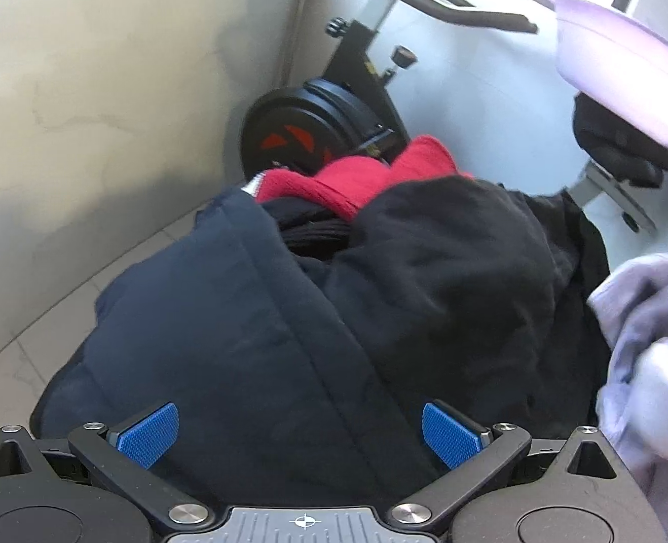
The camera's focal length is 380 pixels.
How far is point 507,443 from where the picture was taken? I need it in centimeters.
8.3 cm

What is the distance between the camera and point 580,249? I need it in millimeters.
272 mm

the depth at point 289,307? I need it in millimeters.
197 mm

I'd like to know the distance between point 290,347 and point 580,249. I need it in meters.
0.253 m

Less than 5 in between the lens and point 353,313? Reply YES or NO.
NO

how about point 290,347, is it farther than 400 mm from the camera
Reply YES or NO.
NO

